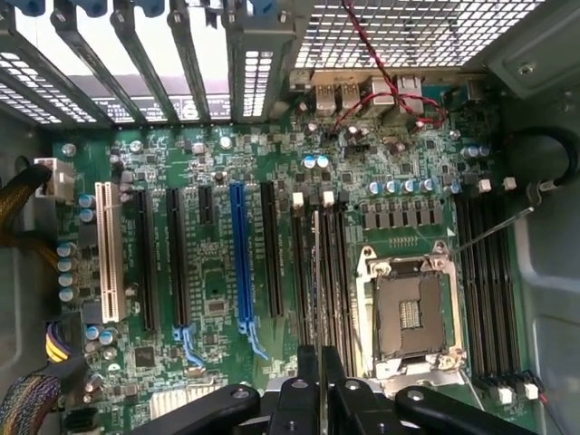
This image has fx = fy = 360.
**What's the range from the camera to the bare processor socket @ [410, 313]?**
approximately 25.6 cm

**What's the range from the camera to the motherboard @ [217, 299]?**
approximately 23.8 cm

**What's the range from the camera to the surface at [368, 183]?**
approximately 25.7 cm

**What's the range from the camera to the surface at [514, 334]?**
approximately 26.2 cm

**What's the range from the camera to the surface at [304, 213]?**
approximately 24.4 cm

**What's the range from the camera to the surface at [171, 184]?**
approximately 23.8 cm

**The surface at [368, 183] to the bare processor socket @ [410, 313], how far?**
approximately 9.8 cm

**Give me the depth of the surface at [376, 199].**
approximately 25.7 cm

